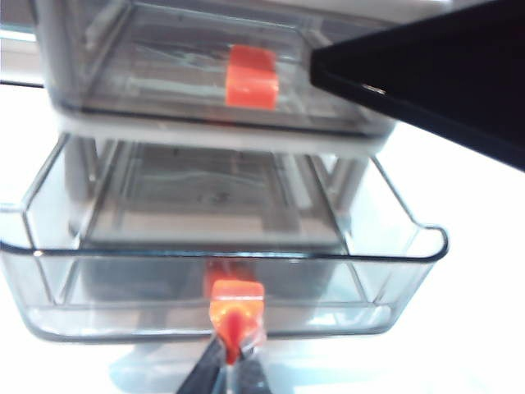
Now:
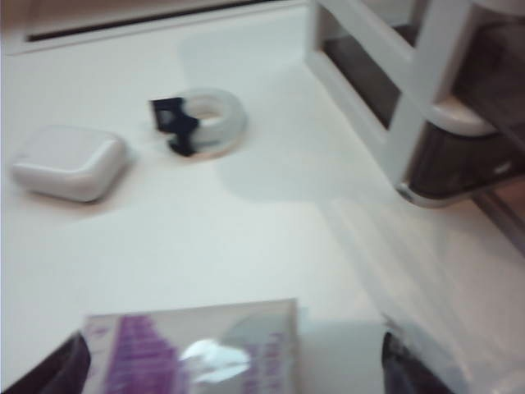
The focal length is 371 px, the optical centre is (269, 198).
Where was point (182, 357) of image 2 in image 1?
out of view
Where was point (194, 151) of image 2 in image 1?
out of view
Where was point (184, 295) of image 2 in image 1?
out of view
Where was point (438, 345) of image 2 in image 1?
out of view
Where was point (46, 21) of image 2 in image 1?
out of view
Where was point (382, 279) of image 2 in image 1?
out of view
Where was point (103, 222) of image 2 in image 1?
out of view
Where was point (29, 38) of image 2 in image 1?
out of view
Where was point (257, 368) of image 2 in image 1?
out of view
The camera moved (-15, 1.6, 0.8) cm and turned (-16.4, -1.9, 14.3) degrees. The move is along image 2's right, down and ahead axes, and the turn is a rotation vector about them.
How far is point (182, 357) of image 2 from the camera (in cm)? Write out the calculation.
Same point in image 1: out of view, so can't triangulate
Estimated depth: about 12.0 cm
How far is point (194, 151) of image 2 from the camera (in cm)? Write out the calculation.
Same point in image 1: out of view, so can't triangulate
Estimated depth: about 22.5 cm
